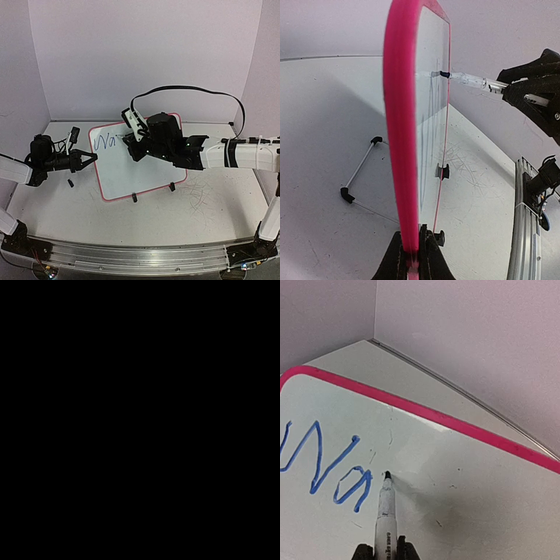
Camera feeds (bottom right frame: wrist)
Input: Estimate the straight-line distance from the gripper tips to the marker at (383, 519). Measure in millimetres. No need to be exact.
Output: 17 millimetres.
